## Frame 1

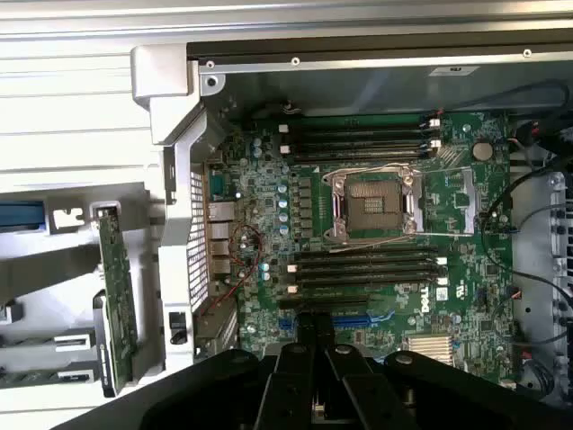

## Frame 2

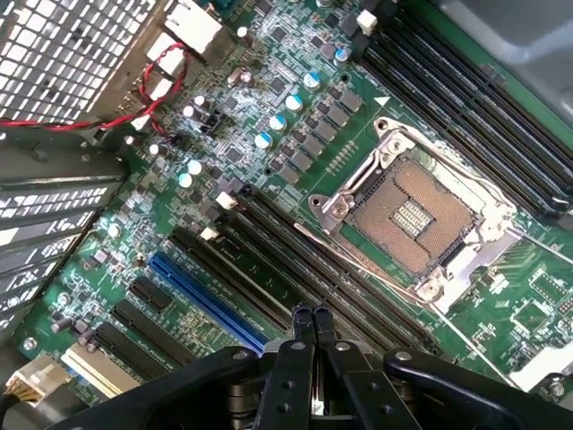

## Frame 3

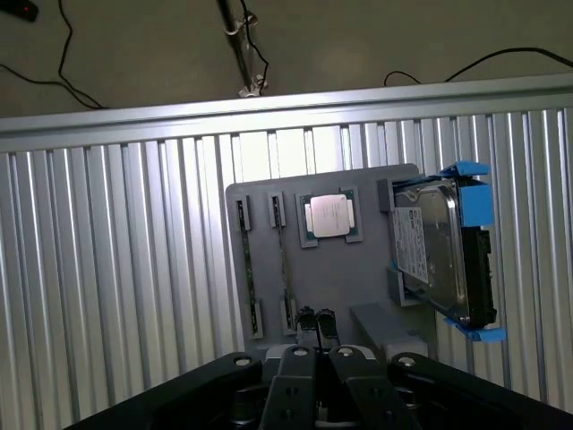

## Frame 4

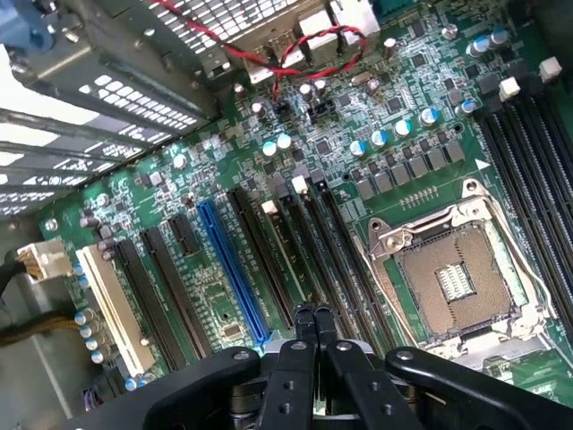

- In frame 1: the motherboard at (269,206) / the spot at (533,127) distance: 10.4 inches
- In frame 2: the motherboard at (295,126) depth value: 7.8 inches
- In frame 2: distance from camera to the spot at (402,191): 7.7 inches
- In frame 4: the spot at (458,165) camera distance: 7.6 inches
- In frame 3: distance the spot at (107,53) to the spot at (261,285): 46.0 inches
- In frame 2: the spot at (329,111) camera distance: 7.4 inches
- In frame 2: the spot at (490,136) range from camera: 7.3 inches
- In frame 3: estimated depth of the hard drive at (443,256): 9.8 inches
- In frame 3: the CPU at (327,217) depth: 14.2 inches
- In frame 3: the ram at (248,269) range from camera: 14.5 inches
